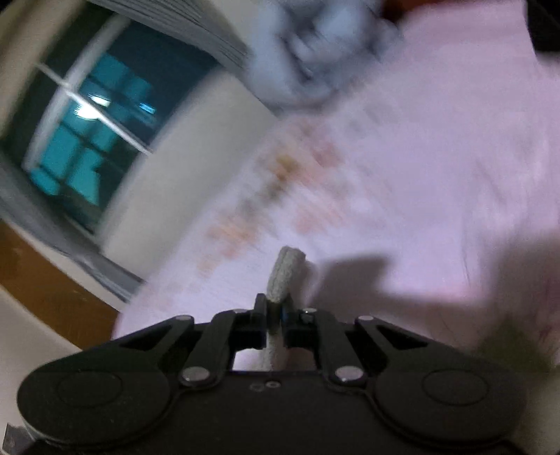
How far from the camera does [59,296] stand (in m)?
1.734

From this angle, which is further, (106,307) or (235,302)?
(106,307)

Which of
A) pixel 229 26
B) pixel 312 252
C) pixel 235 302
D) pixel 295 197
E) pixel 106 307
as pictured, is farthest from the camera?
pixel 106 307

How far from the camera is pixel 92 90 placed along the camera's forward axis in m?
1.263

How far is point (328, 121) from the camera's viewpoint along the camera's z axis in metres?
0.573

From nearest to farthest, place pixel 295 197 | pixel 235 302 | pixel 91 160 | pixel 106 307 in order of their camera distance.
pixel 235 302 → pixel 295 197 → pixel 91 160 → pixel 106 307

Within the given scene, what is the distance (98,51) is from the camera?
3.724 feet

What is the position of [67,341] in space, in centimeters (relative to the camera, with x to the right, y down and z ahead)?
(-216.4, 103.4, 190.4)

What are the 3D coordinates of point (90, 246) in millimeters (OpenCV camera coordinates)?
(-1358, 33, 1561)

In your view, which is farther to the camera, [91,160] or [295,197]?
[91,160]

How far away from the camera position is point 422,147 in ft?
0.863

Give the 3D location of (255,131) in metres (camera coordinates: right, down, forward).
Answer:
(-0.135, -0.696, 1.549)

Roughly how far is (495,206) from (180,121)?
5.584 ft

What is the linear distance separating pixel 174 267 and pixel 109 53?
1.596 meters

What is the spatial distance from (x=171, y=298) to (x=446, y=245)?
74.7cm

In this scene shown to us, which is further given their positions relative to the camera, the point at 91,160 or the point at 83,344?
the point at 83,344

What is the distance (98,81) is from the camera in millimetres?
1244

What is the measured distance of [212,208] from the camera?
1041mm

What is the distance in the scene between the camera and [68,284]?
5.605ft

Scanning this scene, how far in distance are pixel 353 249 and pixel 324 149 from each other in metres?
0.295

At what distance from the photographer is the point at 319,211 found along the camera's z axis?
36.6 cm

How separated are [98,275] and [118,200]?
0.587 m

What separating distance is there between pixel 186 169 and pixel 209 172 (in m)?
0.156
